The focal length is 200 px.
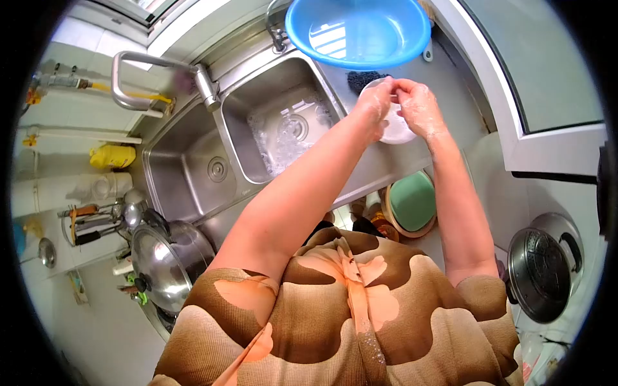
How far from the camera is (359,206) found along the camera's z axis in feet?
3.985

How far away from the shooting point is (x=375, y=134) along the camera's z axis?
27.1 centimetres

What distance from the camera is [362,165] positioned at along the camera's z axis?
516 mm

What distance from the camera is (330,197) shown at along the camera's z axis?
23.9 cm

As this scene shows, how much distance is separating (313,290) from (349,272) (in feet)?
0.212

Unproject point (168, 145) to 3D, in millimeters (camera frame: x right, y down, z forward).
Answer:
(-824, -259, 880)

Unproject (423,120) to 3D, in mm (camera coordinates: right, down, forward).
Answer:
(154, -99, 235)

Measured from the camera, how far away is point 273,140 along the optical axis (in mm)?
657

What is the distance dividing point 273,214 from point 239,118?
51.4 cm

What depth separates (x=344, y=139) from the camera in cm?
23.3

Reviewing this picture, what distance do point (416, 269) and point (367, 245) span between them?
0.097 m

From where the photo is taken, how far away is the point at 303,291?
18.1cm

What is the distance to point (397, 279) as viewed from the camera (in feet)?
0.666

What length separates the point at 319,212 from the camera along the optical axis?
23.6 cm

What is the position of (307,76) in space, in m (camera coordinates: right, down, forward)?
(-0.021, -0.396, 0.600)
